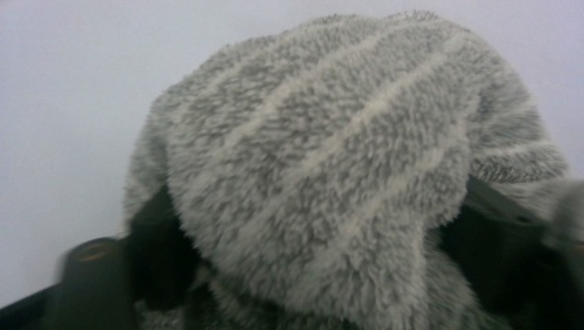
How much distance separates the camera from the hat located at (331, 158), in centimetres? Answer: About 6.1 centimetres
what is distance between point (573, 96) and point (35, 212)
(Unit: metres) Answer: About 0.219 metres
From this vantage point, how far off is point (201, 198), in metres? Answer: About 0.063 metres
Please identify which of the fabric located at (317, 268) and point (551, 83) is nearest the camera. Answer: The fabric located at (317, 268)
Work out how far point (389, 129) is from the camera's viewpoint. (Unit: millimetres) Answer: About 63 millimetres
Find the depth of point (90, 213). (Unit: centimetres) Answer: About 11.0 centimetres
